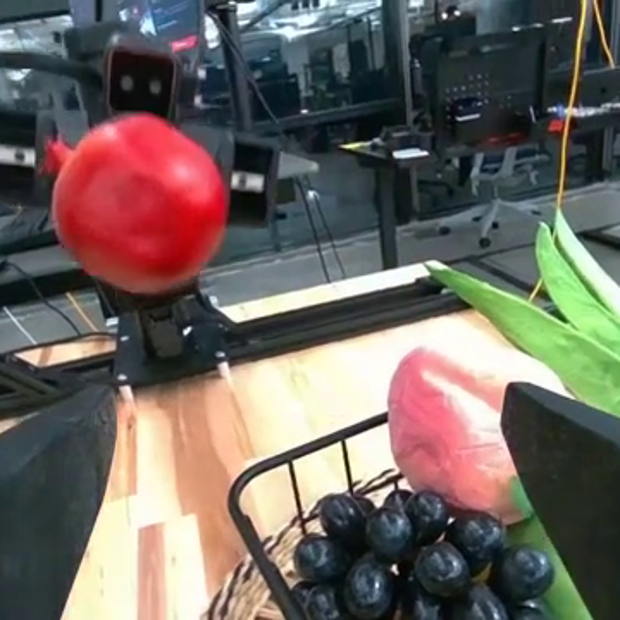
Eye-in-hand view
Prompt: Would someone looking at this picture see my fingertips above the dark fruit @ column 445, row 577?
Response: Yes.

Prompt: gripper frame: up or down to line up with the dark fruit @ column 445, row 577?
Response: You'd move down.

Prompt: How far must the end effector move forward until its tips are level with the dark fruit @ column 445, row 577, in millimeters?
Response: I'd say 44mm.

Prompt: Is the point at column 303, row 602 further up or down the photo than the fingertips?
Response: The point at column 303, row 602 is further down in the photo.

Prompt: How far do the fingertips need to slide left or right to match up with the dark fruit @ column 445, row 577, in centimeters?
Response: About 4.8cm right.

